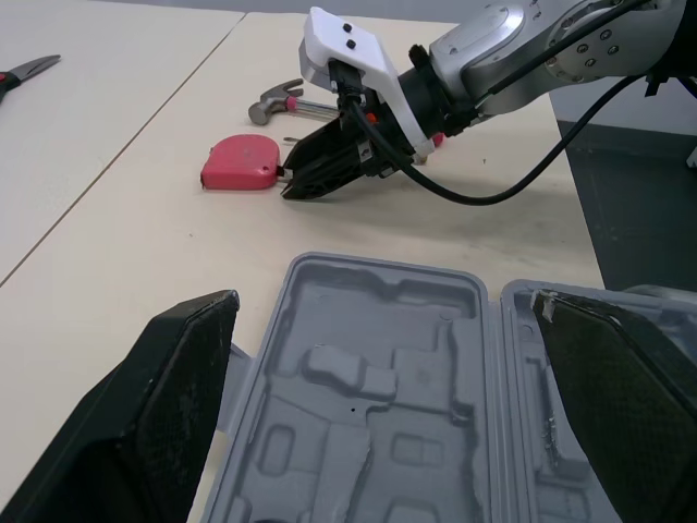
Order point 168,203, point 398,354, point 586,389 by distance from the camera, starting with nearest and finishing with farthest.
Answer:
1. point 586,389
2. point 398,354
3. point 168,203

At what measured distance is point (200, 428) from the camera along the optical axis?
75 millimetres

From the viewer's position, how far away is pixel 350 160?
11.79 inches

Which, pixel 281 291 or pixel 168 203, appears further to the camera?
pixel 168 203

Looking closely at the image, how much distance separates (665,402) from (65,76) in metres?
0.595

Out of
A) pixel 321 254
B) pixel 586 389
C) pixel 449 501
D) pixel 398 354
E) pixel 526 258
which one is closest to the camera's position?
pixel 586 389

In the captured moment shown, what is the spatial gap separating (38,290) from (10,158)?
0.568 ft

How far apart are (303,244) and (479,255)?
0.124 metres

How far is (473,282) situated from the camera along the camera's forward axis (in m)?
0.255

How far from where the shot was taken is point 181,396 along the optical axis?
0.068 metres

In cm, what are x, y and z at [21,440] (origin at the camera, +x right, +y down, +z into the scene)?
(-16.8, 8.9, 21.5)

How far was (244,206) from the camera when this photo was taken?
0.332 metres

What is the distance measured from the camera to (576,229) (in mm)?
320

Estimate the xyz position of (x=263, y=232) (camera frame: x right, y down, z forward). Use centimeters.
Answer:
(-6.5, -2.3, 31.4)

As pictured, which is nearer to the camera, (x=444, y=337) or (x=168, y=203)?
(x=444, y=337)

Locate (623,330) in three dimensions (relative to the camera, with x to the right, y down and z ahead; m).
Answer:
(0.046, 0.011, 0.072)

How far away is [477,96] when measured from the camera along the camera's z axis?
0.878 feet

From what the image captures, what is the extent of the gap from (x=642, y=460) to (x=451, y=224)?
0.865 feet

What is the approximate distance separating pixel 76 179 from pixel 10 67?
0.859 feet

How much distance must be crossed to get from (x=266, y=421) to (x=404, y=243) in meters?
0.155

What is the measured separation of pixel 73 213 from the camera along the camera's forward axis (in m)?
0.325

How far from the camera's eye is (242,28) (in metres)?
0.570

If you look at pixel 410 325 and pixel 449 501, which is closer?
pixel 449 501
